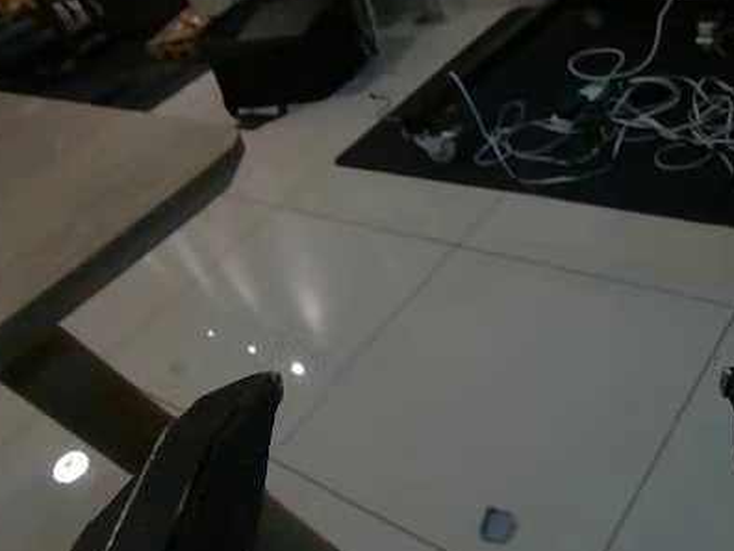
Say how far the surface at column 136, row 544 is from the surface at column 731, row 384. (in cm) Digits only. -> 8.4
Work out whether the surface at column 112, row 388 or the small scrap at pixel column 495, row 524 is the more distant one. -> small scrap at pixel column 495, row 524
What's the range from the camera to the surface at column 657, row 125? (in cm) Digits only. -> 151.8
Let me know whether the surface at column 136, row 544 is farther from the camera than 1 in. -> Yes.
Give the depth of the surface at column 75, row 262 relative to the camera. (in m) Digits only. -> 0.361
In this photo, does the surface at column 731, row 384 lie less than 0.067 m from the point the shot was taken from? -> No.
